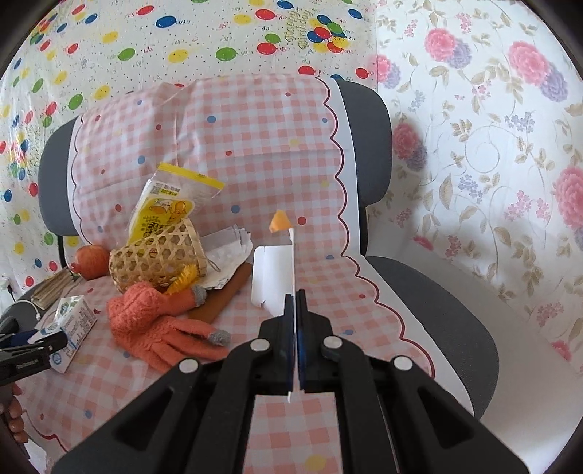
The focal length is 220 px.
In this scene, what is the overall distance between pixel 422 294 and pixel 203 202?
0.35m

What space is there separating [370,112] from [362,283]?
0.32 meters

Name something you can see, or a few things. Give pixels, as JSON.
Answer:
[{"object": "white card", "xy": [273, 279]}]

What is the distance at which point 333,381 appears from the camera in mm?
66

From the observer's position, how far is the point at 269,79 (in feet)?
1.09

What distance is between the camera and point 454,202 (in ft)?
1.40

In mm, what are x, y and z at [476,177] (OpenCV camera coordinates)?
(412, -152, 353)

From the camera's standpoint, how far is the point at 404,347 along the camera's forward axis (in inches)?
8.02

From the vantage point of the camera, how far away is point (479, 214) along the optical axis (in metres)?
0.37

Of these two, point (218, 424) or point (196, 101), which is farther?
point (196, 101)

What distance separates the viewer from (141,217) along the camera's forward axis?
25.9 centimetres

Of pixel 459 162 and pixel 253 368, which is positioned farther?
pixel 459 162

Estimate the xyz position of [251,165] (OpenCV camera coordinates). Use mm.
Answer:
(-64, -131, 346)

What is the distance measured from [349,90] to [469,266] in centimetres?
47.2

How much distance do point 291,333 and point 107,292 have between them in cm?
35.8

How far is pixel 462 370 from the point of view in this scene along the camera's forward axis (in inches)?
6.15

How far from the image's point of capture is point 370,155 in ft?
1.22

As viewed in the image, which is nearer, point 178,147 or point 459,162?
point 178,147
